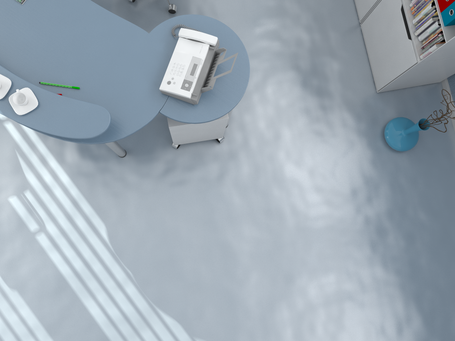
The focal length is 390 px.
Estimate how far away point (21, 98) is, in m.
1.863
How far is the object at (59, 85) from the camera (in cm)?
207.9
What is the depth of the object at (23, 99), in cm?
191.1
